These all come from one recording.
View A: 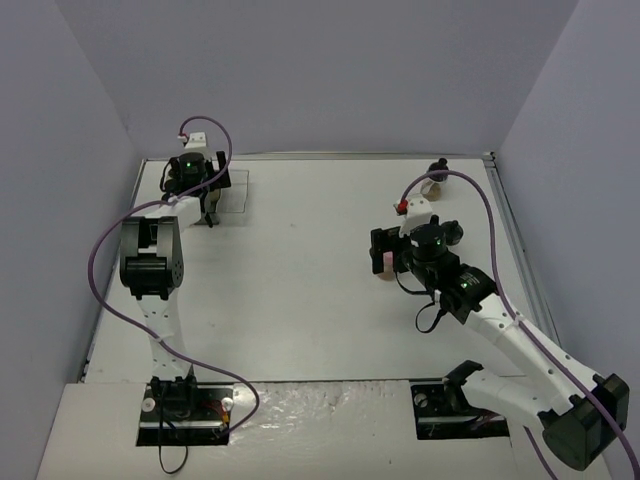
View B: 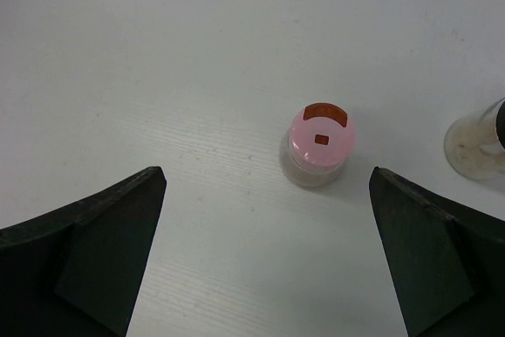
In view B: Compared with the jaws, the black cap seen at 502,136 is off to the right.
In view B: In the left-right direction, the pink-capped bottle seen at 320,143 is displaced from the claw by 4 centimetres to the right.
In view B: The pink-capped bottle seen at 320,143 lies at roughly 24 centimetres from the camera.
